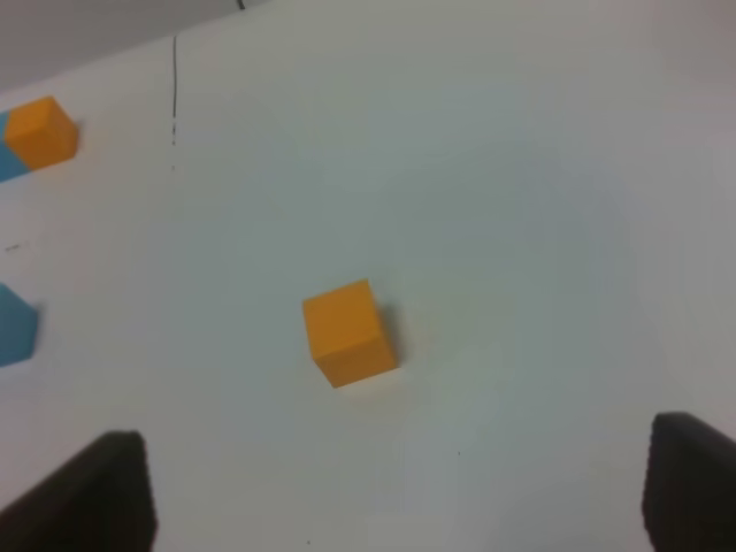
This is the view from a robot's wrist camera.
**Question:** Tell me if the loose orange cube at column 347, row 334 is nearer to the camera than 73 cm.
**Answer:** yes

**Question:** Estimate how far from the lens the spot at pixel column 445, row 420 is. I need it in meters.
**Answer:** 0.385 m

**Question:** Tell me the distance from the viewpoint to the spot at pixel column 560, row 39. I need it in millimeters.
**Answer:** 567 mm

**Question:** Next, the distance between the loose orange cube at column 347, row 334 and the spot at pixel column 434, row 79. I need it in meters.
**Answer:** 0.278 m

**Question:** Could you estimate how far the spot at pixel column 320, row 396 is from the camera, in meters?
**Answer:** 0.412 m

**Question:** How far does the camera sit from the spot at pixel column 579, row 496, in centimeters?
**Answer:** 34.4 cm

